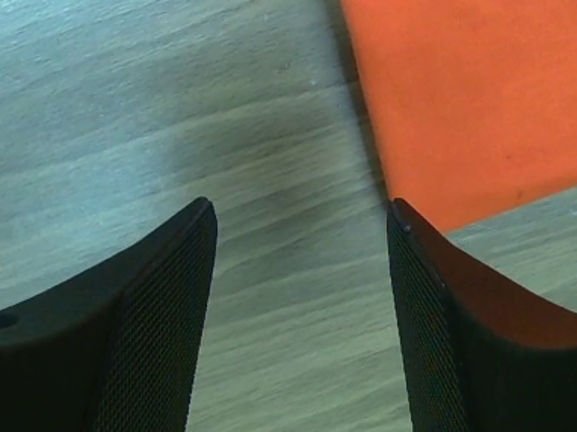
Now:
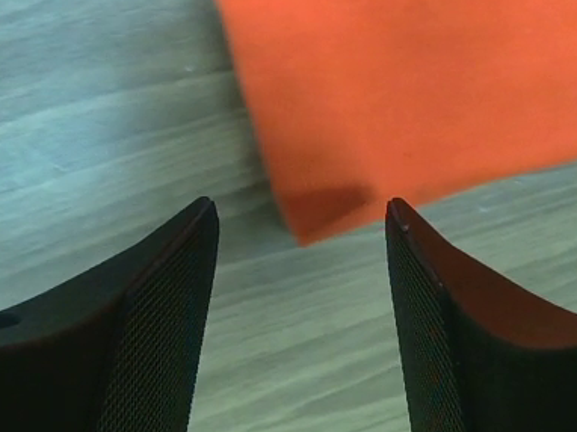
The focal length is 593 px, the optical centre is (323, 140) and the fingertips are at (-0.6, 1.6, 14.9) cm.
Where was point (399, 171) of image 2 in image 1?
[500, 172]
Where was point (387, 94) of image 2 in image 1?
[491, 100]
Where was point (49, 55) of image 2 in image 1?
[194, 71]
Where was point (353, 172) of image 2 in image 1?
[461, 173]
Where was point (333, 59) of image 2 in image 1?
[443, 69]
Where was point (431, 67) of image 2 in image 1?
[530, 76]
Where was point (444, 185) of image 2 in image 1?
[541, 186]
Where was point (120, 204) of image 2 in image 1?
[243, 207]
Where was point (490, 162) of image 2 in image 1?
out of view
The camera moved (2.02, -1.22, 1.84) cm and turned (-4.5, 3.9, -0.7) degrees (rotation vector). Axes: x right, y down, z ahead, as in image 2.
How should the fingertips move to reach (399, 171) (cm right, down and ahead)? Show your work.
In image 1: (500, 172)
Lens distortion: small
With the camera's turn undone = (500, 172) rotated by (4.5, -3.9, 0.7) degrees = (457, 127)
Parallax in x = 457 - 399 = 58 px
Pixels from centre = 457 - 323 = 134 px
Depth = (focal length * move right - pixels from centre * move ahead) / parallax = (593 * 2.02 - 134 * 1.84) / 58 = (1197.86 - 246.56) / 58 = 951.3 / 58 = 16.4 cm
Right of the camera = (x - centre x) * depth / focal length = (399 - 323) * 16.4 / 593 = 2.1 cm
Down from the camera = (y - centre y) * depth / focal length = (171 - 140) * 16.4 / 593 = 0.9 cm
From the fingertips = (right, down, depth) - fingertips = (2.1, 0.9, 16.4) - (-0.6, 1.6, 14.9) = (2.7, -0.7, 1.5) cm
Would closing now pinch that exact spot? maybe
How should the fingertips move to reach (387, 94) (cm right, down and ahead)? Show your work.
In image 1: (491, 100)
Lens distortion: small
With the camera's turn undone = (491, 100) rotated by (4.5, -3.9, 0.7) degrees = (450, 56)
Parallax in x = 450 - 387 = 63 px
Pixels from centre = 450 - 323 = 127 px
Depth = (focal length * move right - pixels from centre * move ahead) / parallax = (593 * 2.02 - 127 * 1.84) / 63 = (1197.86 - 233.68) / 63 = 964.18 / 63 = 15.3 cm
Right of the camera = (x - centre x) * depth / focal length = (387 - 323) * 15.3 / 593 = 1.7 cm
Down from the camera = (y - centre y) * depth / focal length = (94 - 140) * 15.3 / 593 = -1.2 cm
From the fingertips = (right, down, depth) - fingertips = (1.7, -1.2, 15.3) - (-0.6, 1.6, 14.9) = (2.3, -2.8, 0.4) cm
Would closing now pinch that exact spot? no
